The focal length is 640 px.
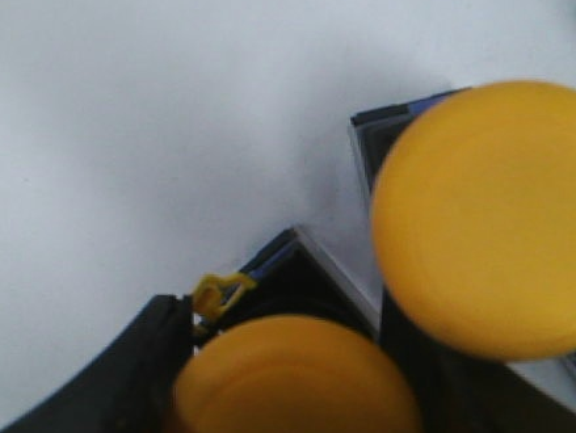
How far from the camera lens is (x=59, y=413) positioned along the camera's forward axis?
7.9cm

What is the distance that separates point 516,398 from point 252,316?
7.0 centimetres

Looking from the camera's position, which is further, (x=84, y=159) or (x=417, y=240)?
(x=84, y=159)

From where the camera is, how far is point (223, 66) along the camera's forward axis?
157 mm

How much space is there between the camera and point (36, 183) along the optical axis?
16.2cm

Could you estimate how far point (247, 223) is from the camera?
16.2 centimetres

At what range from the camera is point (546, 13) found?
154mm

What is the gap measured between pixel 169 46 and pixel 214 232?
0.156 ft

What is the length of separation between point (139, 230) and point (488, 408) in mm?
104

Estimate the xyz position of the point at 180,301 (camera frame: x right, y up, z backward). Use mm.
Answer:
(-21, -16, -126)

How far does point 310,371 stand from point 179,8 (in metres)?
0.102

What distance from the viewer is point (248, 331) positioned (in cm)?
9.3

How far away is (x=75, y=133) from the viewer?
0.524 ft

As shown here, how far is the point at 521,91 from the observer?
0.084 meters

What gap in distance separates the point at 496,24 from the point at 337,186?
0.055 meters

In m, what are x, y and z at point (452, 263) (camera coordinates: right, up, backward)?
(0.022, -0.006, -0.086)

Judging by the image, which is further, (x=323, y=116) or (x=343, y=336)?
(x=323, y=116)

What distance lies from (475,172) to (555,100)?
14mm

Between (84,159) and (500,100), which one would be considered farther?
(84,159)

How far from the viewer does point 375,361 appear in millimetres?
92

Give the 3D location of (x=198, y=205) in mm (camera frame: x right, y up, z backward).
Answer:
(-22, 3, -162)
